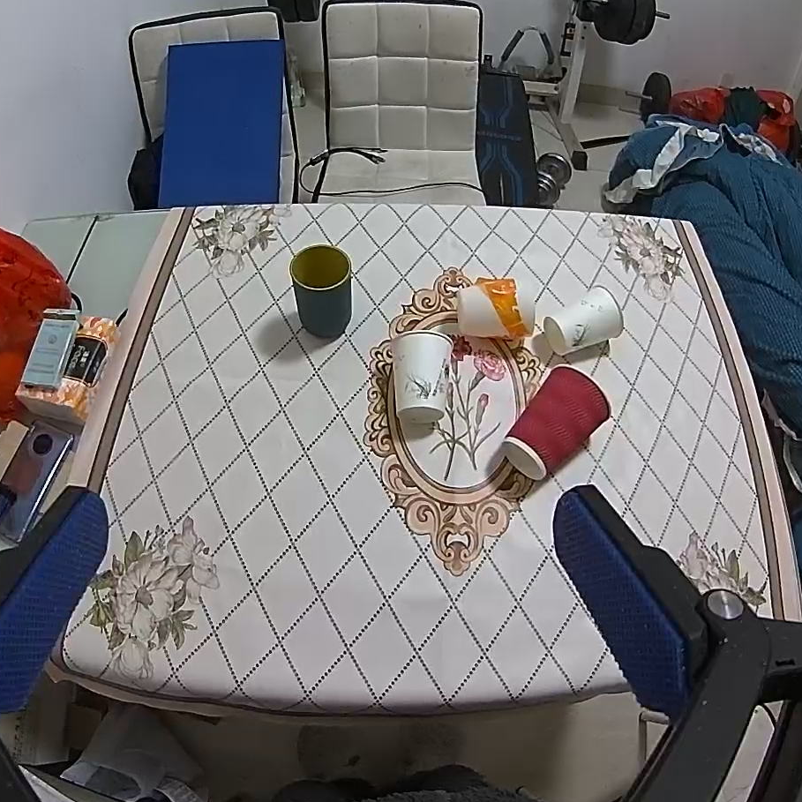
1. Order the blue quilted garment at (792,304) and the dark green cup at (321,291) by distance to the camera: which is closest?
dark green cup
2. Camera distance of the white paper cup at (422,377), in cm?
56.9
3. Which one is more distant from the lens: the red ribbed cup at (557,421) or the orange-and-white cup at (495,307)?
orange-and-white cup
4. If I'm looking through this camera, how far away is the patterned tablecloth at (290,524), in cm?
53.8
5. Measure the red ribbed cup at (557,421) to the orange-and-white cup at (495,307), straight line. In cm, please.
15.9
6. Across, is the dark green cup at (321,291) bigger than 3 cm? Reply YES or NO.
YES
